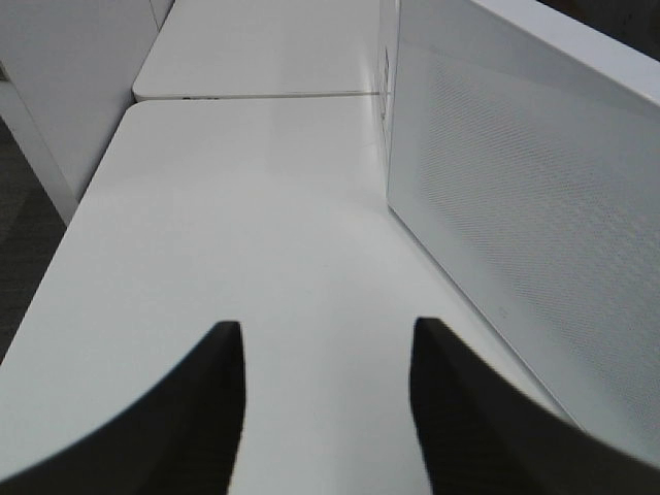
Need to know how much deeper point (263, 266) is than point (581, 196).
[A] 43 centimeters
[B] 20 centimeters
[C] 9 centimeters
B
Given point (301, 218) and point (608, 333), return the one farther from the camera.
[A] point (608, 333)
[B] point (301, 218)
B
What is the distance between point (608, 333) and point (301, 218), measured point to point?
[A] 10 centimeters
[B] 30 centimeters
[C] 18 centimeters
B
I want to know how far point (355, 219) is from the camera.
[A] 52 centimeters
[B] 124 centimeters
[C] 80 centimeters
A
What's the distance to point (81, 319) from the camera position?
[A] 32 centimeters
[B] 46 centimeters
B
Check whether the distance from the camera to point (542, 425) is below 3.9 centimeters.
[A] Yes
[B] No
B
How far are point (355, 219) and point (263, 266) from each other?
[A] 43 centimeters
[B] 21 centimeters
[C] 85 centimeters
[D] 11 centimeters
D
